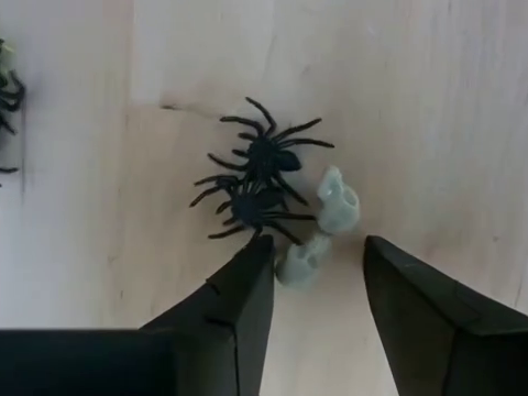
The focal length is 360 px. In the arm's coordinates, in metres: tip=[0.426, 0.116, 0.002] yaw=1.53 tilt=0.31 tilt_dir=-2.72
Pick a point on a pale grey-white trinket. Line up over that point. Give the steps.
Pale grey-white trinket: at (303, 262)
Spot straight below the gripper: (328, 255)
Error right in the picture ≈ -0.007 m
Error up in the picture ≈ -0.002 m
Picture right, in the arm's axes = (cos(yaw), sin(yaw)) = (cos(1.53), sin(1.53)) = (0.041, 0.999)
Picture up, in the arm's axes = (-sin(yaw), cos(yaw)) = (-0.999, 0.041)
Move = error right × picture right + error up × picture up = -0.007 × (0.041, 0.999) + (-0.002) × (-0.999, 0.041) = (0.002, -0.007) m
New position = tip + move = (0.426, 0.116) + (0.002, -0.007) = (0.428, 0.109) m
Length of the move = √(0.002² + (-0.007)²) = 0.007 m
Lined up already (within 0.02 m)? 0.007 < 0.02, so yes
